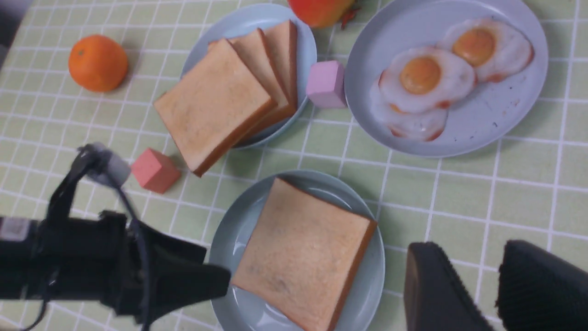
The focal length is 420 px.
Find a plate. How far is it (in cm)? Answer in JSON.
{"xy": [409, 25], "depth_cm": 44.9}
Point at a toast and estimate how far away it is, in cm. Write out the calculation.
Pixel: (309, 240)
Opposite edges: (280, 310), (326, 202)
Size in the image = sqrt((326 - 280)^2 + (310 - 202)^2) = 117 px
Actual size ≈ 11.2 cm
Distance from the camera = focal length * actual size / size in the image = 420 * 11.2 / 117 = 40.2 cm
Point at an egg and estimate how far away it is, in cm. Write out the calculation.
Pixel: (483, 39)
Opposite edges: (459, 23), (519, 71)
Size in the image = sqrt((519 - 459)^2 + (71 - 23)^2) = 77 px
Actual size ≈ 7.8 cm
Distance from the camera = focal length * actual size / size in the image = 420 * 7.8 / 77 = 42.5 cm
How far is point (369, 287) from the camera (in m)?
0.39
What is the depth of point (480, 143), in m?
0.38
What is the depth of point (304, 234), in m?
0.40
